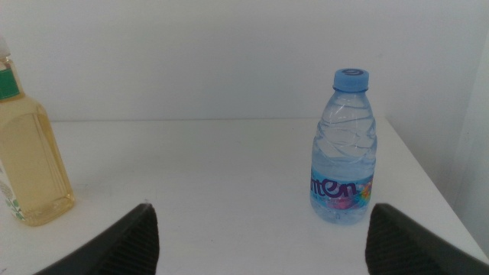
Measure the gap from the fingertips to the bottle at (345, 138). I need it in cm. Digits only.
Answer: 23.3
